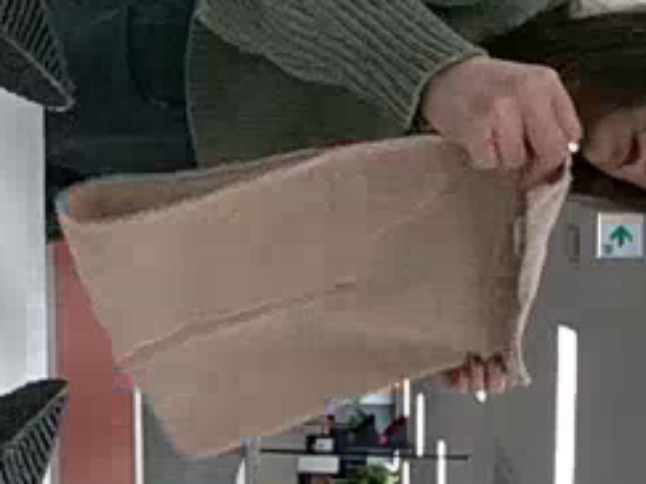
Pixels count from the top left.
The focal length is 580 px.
Q1. the depth at point 493,424?
A1. ~6.05 metres

Q2. Ranking point 458,474 and point 559,466 by distance from the camera, which comes out farther?
A2. Point 458,474

Q3. Estimate the distance that separates point 562,224 and point 559,214.
A3. ~0.08 metres

